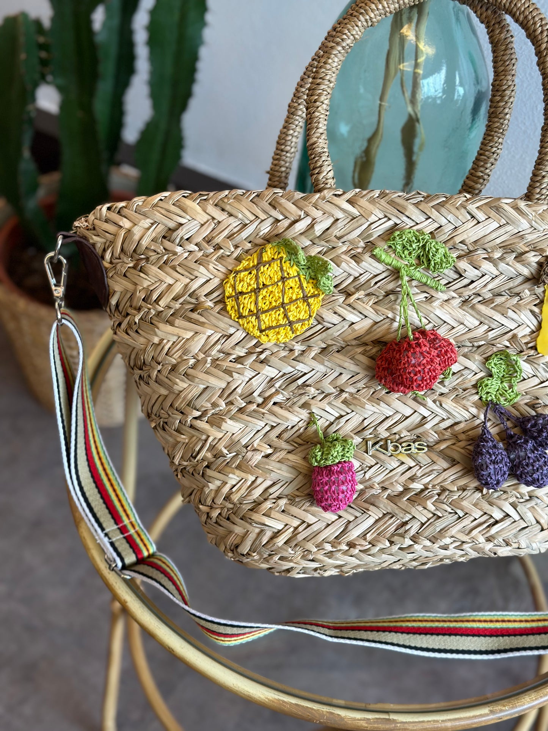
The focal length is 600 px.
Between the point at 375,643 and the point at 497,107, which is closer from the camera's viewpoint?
the point at 375,643

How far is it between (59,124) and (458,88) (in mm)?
721

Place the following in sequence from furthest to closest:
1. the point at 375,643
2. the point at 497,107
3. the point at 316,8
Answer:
the point at 316,8, the point at 497,107, the point at 375,643

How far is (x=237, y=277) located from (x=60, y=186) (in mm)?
767

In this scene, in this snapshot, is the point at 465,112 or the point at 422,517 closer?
the point at 422,517

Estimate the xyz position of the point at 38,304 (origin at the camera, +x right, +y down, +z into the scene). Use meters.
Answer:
(-0.40, -0.11, 1.03)

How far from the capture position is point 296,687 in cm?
96

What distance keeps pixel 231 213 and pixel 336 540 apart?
0.89ft

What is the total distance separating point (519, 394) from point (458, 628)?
19 centimetres

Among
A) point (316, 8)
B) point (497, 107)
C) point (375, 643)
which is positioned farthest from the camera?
point (316, 8)

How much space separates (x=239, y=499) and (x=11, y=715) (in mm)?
728

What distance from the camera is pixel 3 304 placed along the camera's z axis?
1.08 m

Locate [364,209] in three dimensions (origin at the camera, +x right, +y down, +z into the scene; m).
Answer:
(0.07, -0.12, 0.46)

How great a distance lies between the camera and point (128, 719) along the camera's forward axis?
939mm

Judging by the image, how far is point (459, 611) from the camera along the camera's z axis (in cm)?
106

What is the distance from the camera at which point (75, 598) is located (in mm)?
1060

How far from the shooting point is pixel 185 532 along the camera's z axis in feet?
3.78

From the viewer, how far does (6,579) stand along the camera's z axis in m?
1.08

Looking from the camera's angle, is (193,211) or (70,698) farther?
(70,698)

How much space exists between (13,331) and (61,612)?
1.70 feet

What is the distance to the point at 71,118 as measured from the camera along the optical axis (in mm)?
1010

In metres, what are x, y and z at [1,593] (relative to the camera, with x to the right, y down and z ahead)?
(-0.48, 0.40, 1.06)

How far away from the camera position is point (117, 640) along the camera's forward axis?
0.84 m
